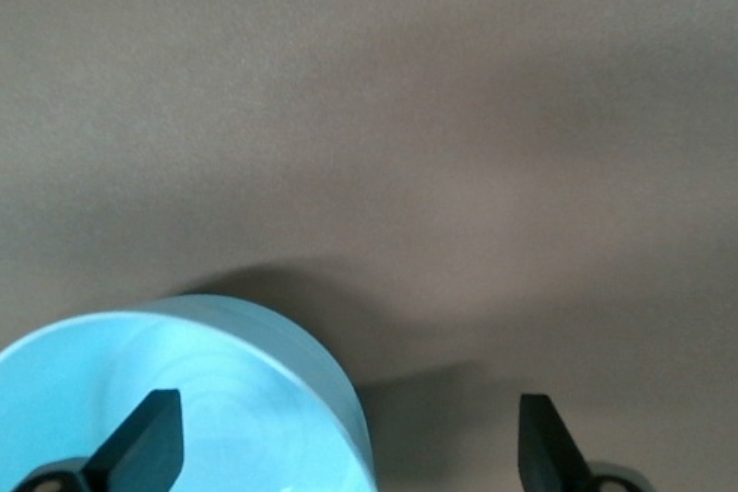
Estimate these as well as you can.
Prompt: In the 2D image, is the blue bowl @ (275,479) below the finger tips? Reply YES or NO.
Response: YES

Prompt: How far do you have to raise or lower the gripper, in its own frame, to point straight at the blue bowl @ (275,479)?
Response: down: 3.5 centimetres

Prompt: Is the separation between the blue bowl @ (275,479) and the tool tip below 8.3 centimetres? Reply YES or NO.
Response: YES

